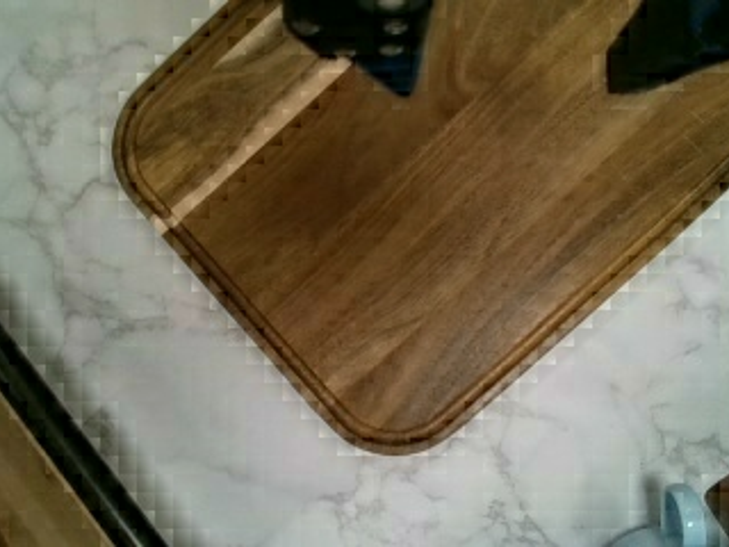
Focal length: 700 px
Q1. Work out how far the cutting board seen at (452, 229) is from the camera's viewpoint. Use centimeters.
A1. 45.1 cm.

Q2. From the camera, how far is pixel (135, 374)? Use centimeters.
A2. 47.9 cm.

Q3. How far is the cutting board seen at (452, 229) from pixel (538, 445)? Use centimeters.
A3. 14.9 cm.

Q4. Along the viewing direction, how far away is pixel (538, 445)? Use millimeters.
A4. 450 mm.

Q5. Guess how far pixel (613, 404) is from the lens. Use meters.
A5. 0.447 m.

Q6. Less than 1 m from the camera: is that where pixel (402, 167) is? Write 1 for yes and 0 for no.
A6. 1

